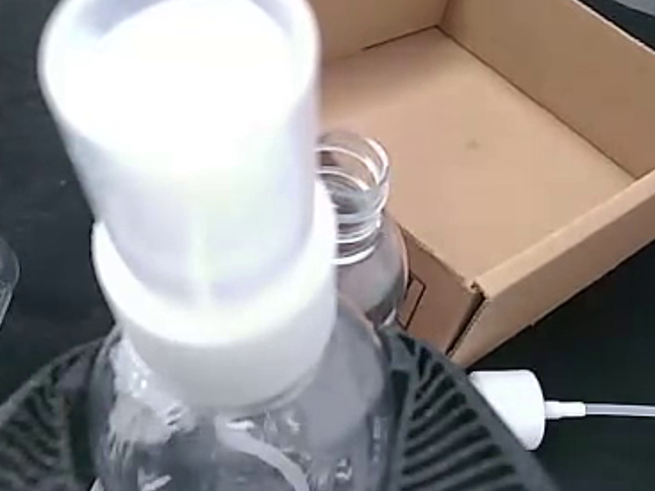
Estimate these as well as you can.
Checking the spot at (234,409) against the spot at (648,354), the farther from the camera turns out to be the spot at (648,354).
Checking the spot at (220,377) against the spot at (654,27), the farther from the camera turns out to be the spot at (654,27).
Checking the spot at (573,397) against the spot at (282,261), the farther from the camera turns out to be the spot at (573,397).
